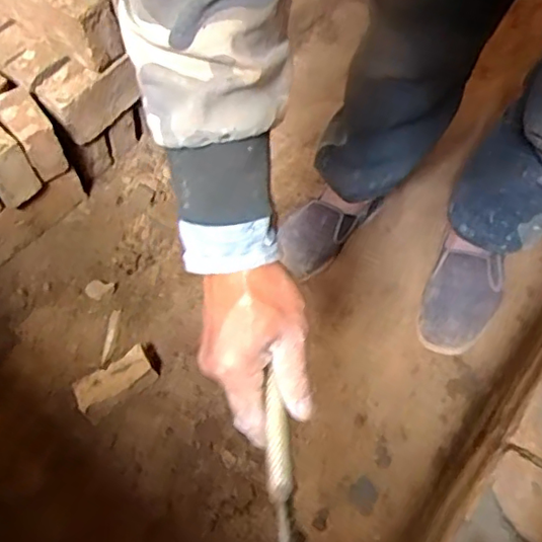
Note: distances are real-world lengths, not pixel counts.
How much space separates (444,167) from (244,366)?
0.81m

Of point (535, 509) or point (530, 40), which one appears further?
point (530, 40)

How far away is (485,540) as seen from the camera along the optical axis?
1.514 ft

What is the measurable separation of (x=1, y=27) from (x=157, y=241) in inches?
17.69

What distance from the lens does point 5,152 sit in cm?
84.5

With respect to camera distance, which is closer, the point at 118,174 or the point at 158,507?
the point at 158,507

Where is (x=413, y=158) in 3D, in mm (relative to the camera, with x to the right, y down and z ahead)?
(209, -166, 893)

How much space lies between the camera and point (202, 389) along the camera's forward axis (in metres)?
0.90

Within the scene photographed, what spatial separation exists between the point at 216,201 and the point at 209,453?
54.1 cm

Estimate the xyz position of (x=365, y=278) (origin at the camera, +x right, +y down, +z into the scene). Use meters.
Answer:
(0.149, 0.010, 0.977)

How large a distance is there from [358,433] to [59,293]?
1.712ft

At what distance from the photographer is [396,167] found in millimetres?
889

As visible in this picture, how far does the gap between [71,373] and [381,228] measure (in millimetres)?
551

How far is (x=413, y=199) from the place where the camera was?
106.7 cm

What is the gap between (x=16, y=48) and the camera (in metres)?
0.95

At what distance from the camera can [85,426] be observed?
0.86 metres

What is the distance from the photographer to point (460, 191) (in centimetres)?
83.5

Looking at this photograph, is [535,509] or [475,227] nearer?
[535,509]

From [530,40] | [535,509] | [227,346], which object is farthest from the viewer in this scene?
[530,40]

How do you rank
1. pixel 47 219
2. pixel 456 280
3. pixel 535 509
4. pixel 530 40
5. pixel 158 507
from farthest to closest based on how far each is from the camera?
pixel 530 40
pixel 47 219
pixel 456 280
pixel 158 507
pixel 535 509

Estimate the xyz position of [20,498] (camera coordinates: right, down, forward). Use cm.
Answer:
(-33.3, 30.1, 81.4)

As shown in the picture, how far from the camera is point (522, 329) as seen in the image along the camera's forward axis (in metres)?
0.91

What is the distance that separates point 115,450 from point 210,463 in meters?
0.13
